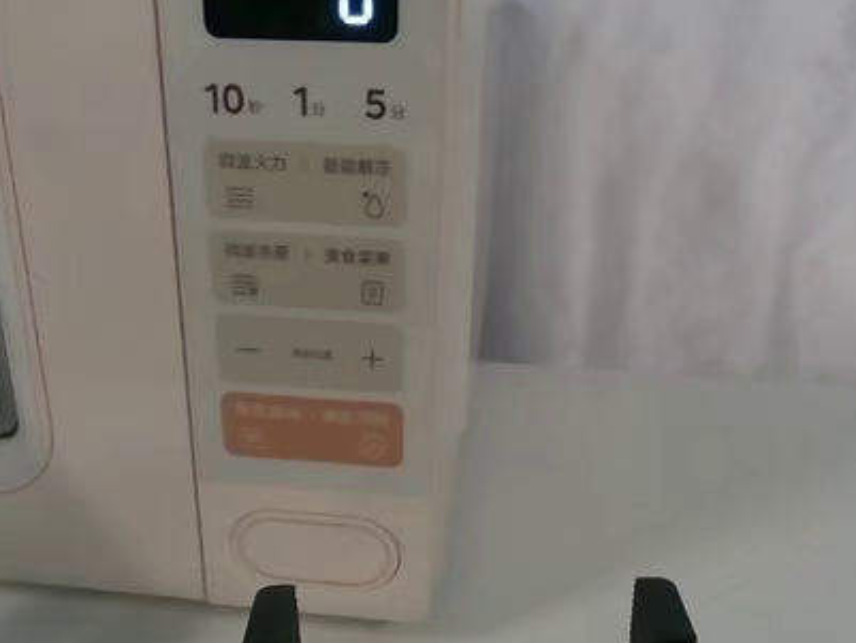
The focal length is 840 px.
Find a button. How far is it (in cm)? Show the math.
Pixel: (282, 545)
Endpoints: (232, 541), (398, 557)
Size in the image = sqrt((398 - 232)**2 + (557 - 541)**2) = 167 px
True size ~ 5.8 cm
Distance = focal length * true size / size in the image = 840 * 5.8 / 167 = 29.2 cm
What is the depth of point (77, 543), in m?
0.300
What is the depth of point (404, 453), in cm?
26.9
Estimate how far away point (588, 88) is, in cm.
55.0
